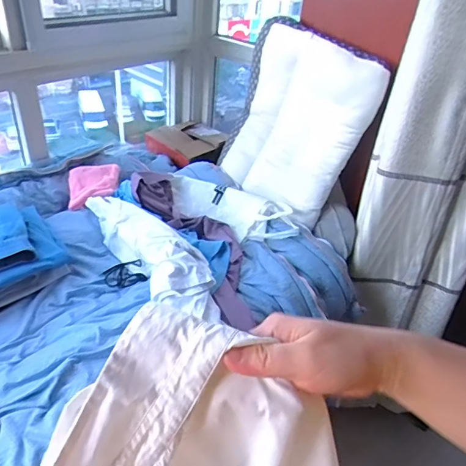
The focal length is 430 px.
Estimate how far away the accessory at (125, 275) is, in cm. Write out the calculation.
Endpoints: (103, 278), (141, 266)
True size ≈ 10.1 cm
Size in pixels = √((141 - 103)² + (278 - 266)²) = 40 px
Distance = focal length · true size / size in pixels = 430 · 10.1 / 40 = 108.6 cm
